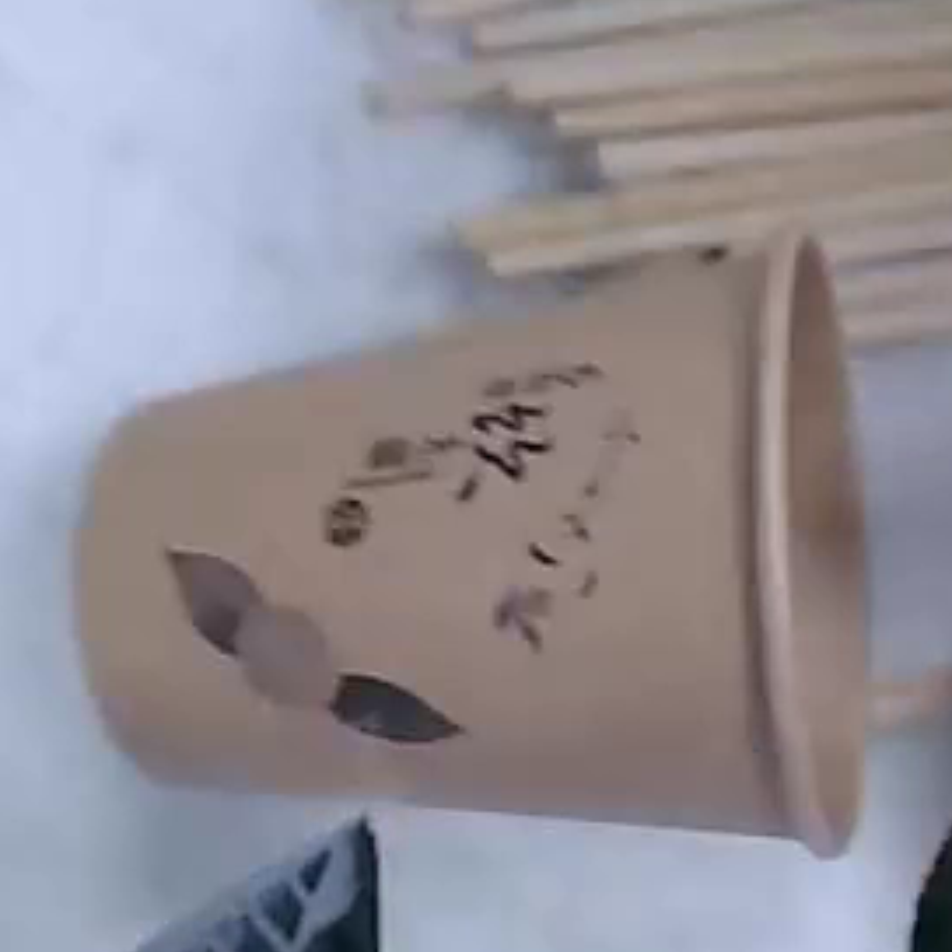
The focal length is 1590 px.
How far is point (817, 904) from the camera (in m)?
0.220
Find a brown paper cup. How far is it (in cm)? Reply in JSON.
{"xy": [530, 565], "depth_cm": 16.0}
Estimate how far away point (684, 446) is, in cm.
15.4
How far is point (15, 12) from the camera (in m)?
0.234
